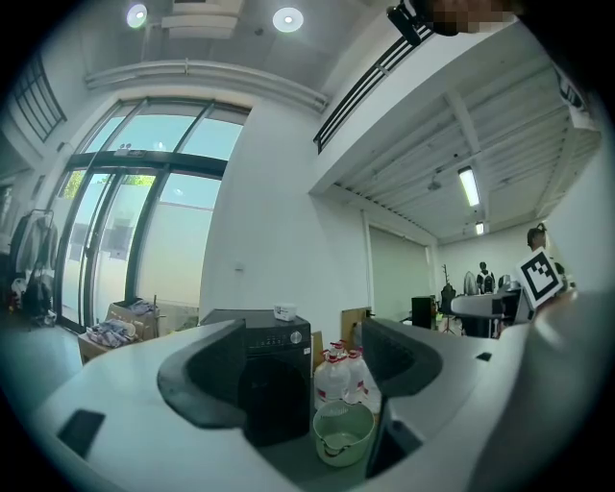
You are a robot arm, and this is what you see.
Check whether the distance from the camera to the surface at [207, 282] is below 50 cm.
nope

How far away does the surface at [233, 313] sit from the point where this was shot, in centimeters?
About 90.2 cm from the camera.

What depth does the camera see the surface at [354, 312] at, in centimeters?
That's 192.8 cm.

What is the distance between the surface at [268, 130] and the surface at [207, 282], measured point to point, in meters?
2.492 m

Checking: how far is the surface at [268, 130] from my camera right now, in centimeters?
About 203.3 cm.

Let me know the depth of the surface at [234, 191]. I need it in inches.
62.5 in, roughly.

